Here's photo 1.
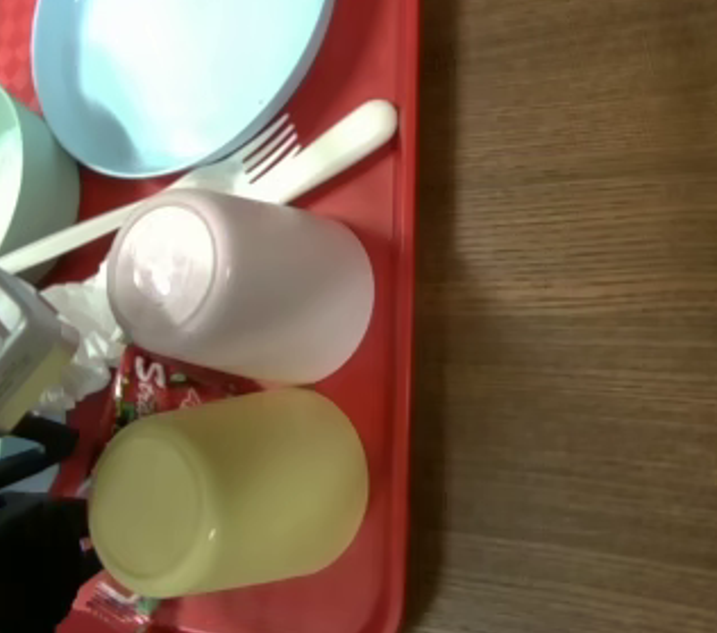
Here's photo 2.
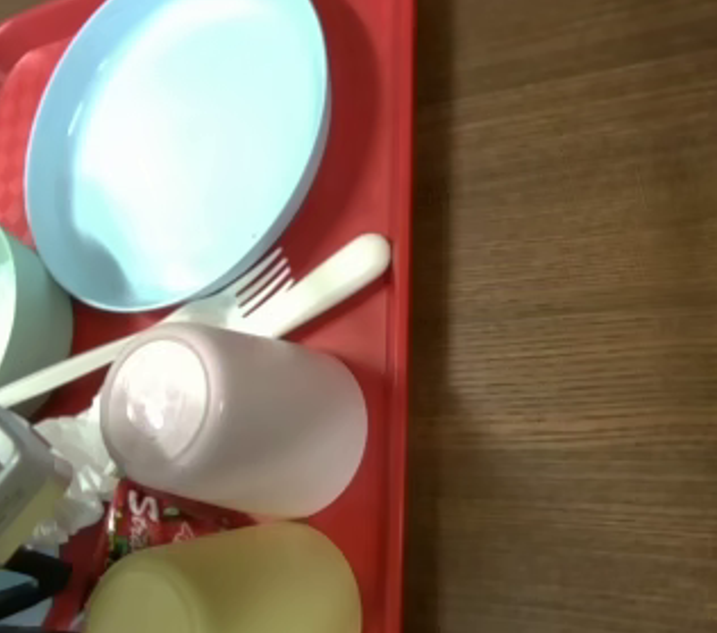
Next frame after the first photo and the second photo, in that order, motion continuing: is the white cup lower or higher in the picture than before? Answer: lower
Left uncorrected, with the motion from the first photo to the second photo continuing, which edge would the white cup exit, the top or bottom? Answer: bottom
